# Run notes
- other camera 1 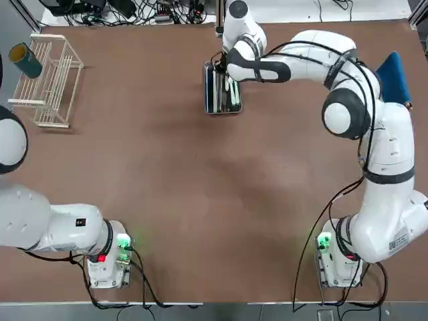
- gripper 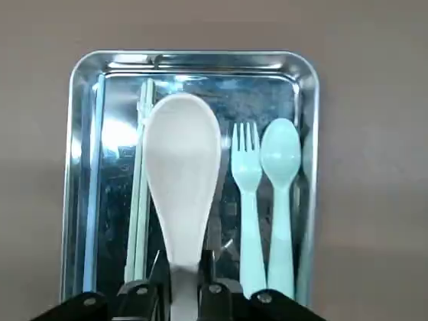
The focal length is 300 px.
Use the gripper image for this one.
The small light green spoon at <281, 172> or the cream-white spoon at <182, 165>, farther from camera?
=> the small light green spoon
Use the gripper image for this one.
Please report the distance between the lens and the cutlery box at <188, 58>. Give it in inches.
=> about 9.5 inches
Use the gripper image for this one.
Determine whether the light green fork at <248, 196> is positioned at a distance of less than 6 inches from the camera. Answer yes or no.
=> no
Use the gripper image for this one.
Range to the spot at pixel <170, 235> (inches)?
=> about 5.4 inches
